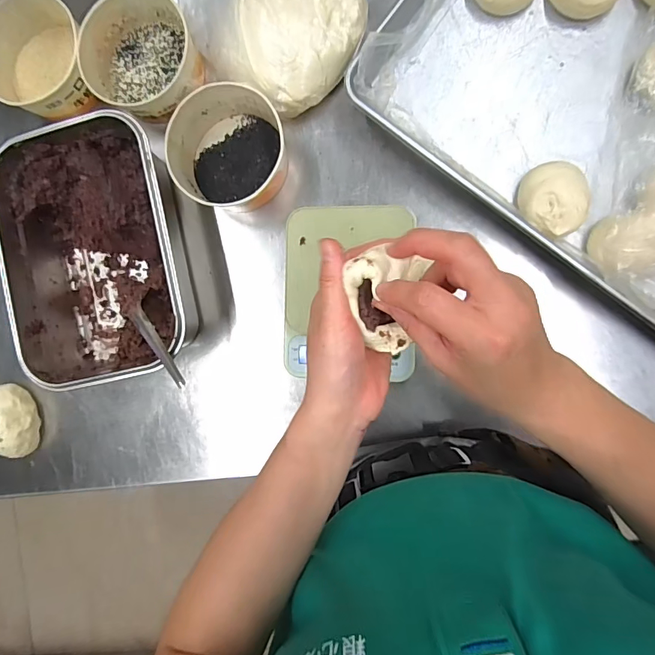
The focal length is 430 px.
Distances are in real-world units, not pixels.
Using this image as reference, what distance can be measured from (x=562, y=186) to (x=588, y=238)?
0.210 feet

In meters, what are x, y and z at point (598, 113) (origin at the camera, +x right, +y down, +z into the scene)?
(0.292, -0.234, 0.469)

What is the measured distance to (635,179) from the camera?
0.43m

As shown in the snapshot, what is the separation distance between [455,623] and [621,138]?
46.8 cm

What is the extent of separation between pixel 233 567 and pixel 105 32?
21.81 inches

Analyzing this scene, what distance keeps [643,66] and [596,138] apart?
74 mm

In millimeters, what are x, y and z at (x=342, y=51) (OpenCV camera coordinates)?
(14, -298, 445)

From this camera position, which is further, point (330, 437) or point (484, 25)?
point (484, 25)

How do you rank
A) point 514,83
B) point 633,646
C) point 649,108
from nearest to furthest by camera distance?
point 633,646, point 649,108, point 514,83

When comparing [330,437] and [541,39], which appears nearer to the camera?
[330,437]

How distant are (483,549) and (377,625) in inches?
2.79

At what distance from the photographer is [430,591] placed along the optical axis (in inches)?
9.21

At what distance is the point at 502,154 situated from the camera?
19.30 inches

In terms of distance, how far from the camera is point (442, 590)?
231 mm

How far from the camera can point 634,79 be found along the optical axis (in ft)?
1.45

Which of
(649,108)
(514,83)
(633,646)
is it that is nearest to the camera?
(633,646)

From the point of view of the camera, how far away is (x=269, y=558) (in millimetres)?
309

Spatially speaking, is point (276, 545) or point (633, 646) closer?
point (633, 646)

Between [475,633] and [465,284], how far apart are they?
0.16 metres

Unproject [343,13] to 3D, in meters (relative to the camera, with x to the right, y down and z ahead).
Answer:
(0.016, -0.340, 0.443)

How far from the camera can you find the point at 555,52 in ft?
1.54

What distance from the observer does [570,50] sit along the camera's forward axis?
1.535 feet

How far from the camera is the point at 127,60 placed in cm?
47.7
